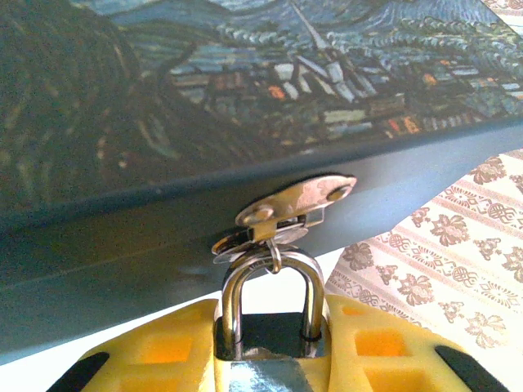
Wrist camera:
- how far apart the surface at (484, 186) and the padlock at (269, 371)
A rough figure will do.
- Estimated: 71 centimeters.
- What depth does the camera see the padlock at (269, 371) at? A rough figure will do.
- That's 7 centimeters.
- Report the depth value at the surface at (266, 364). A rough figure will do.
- It's 7 centimeters away.
